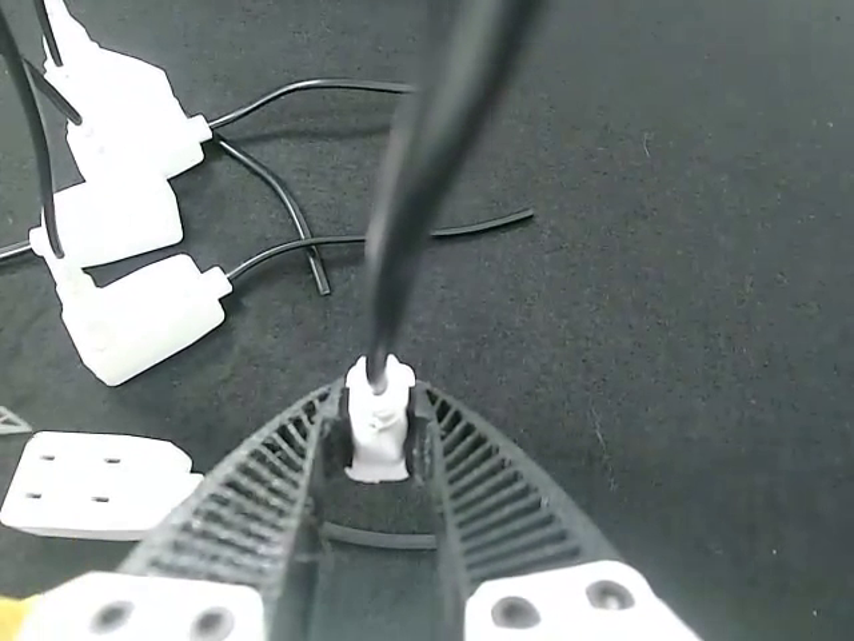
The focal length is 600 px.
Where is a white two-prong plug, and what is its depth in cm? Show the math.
Position in the image: (375, 434)
Endpoints: (350, 418), (406, 418)
Size in pixels = 406 - 350 = 56 px
Actual size ≈ 1.1 cm
Distance from the camera = focal length * actual size / size in pixels = 600 * 1.1 / 56 = 11.8 cm
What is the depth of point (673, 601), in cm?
18.7
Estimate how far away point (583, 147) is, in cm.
27.7
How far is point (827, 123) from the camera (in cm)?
28.3
